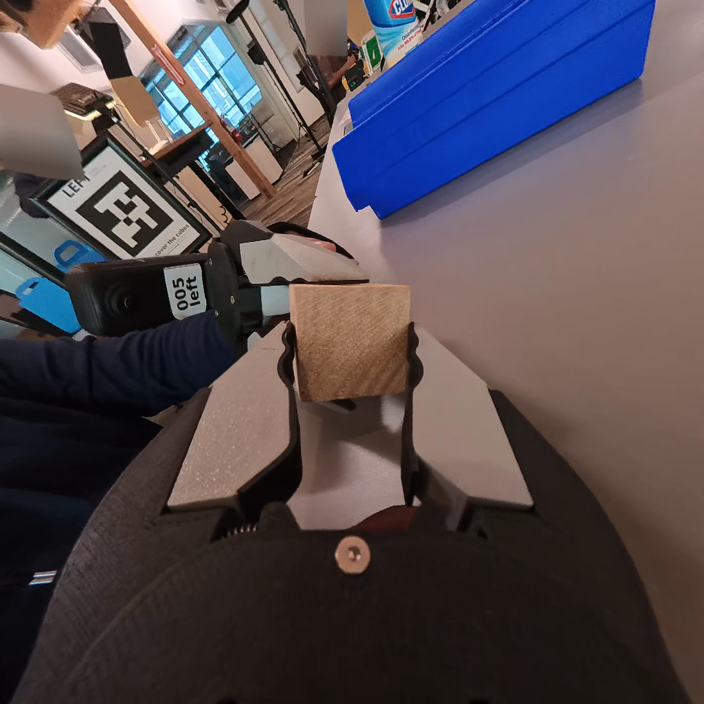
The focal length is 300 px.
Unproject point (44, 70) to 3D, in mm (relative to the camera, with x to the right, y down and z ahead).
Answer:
(-3777, -3461, 3633)

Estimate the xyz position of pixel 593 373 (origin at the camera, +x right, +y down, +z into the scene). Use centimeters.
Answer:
(11.9, 1.0, 14.6)

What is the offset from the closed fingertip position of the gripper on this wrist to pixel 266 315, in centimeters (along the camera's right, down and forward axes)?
(-6.3, -1.2, 6.7)

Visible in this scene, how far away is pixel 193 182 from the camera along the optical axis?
3.032m

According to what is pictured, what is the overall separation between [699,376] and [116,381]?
0.509 metres

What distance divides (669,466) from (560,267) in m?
0.127

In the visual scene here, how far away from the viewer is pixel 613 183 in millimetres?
210

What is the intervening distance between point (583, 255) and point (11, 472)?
0.508 metres

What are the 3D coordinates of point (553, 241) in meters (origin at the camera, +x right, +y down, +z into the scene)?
(0.141, -0.077, 0.207)

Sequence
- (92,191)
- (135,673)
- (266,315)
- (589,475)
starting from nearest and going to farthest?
(135,673), (589,475), (266,315), (92,191)

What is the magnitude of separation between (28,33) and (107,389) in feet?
20.089

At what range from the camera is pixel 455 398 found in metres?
0.089

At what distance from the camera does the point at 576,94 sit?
0.275 m

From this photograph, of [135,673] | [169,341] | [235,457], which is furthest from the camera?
[169,341]

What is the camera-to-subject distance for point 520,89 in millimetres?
272

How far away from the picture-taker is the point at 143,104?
189.6cm

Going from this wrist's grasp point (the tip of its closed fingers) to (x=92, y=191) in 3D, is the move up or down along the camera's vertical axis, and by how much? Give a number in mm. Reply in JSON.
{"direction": "up", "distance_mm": 384}

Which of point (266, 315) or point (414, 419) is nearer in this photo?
point (414, 419)

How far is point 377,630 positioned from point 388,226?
372 millimetres

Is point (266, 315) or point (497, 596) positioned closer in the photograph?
point (497, 596)

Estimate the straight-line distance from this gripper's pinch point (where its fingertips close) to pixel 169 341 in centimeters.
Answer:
31.4

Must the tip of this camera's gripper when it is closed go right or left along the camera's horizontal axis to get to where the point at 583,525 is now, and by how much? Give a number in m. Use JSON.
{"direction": "right", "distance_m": 0.046}

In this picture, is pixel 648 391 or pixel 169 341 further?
pixel 169 341

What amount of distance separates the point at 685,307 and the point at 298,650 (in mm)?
204

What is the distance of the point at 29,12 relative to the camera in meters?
3.452

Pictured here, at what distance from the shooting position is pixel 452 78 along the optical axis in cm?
26.6

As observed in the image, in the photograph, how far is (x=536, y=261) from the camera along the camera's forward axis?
0.676 ft
